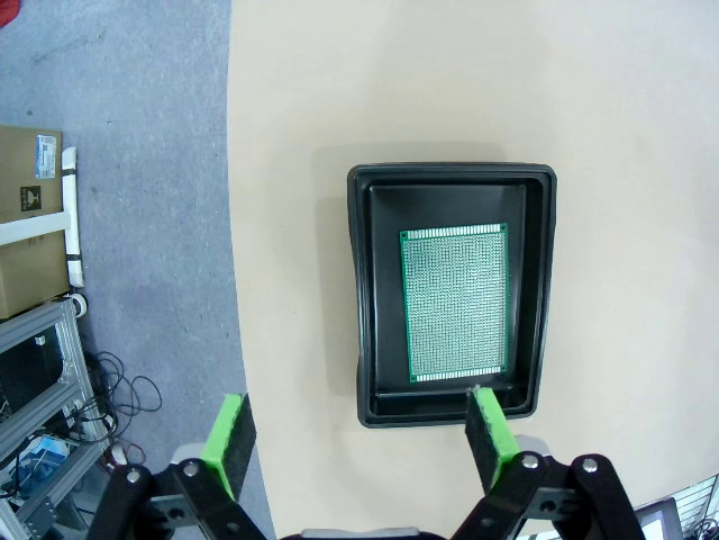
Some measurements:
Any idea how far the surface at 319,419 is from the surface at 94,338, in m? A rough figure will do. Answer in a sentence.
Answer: Going straight from the surface at 319,419 to the surface at 94,338 covers 1.33 metres.
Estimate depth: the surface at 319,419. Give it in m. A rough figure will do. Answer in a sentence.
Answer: The surface at 319,419 is at a depth of 0.32 metres.
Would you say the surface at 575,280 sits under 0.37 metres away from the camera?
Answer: Yes.
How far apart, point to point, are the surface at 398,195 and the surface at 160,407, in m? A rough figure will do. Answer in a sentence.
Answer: Between the surface at 398,195 and the surface at 160,407, the distance is 1.40 metres.
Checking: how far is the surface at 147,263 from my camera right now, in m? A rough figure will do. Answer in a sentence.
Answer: From the viewpoint of this photo, the surface at 147,263 is 1.18 metres away.
